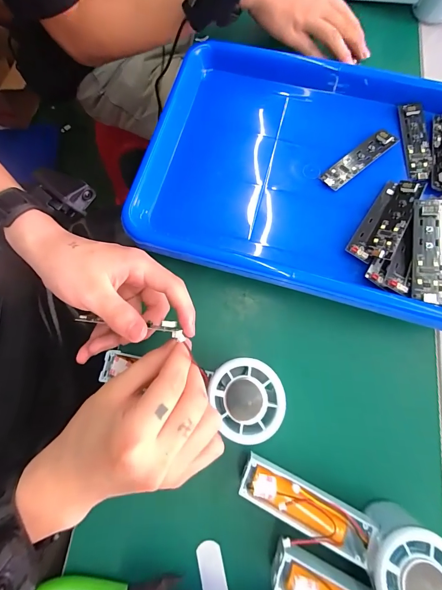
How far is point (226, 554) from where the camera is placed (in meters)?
0.30

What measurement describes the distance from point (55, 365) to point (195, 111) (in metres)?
0.33

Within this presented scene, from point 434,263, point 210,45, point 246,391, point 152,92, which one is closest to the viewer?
point 246,391

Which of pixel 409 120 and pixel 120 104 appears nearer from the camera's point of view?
pixel 409 120

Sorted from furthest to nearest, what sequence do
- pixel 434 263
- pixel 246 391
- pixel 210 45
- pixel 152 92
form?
pixel 152 92 → pixel 210 45 → pixel 434 263 → pixel 246 391

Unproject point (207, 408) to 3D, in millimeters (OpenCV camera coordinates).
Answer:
(-10, 73, 246)

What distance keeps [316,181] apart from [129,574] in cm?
37.6

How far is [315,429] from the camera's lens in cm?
32.0

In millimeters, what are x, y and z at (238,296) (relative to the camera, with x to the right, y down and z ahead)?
(17, -6, 330)

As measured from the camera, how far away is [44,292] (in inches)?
14.02

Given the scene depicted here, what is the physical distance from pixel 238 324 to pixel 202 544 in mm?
175

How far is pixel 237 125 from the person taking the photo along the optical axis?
345 mm

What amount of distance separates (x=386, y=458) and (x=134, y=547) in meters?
0.22

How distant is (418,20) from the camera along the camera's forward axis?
383mm

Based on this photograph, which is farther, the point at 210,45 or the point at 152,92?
the point at 152,92

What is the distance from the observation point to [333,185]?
0.31 meters

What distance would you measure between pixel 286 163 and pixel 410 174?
0.409 feet

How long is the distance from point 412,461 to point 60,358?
1.150 ft

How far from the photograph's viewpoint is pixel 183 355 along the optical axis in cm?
24.6

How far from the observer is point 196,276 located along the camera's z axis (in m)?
0.33

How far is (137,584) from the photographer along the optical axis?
0.969ft

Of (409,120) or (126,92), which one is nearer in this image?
(409,120)

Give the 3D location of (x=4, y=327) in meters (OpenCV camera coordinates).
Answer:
(-0.225, 0.027, 0.337)
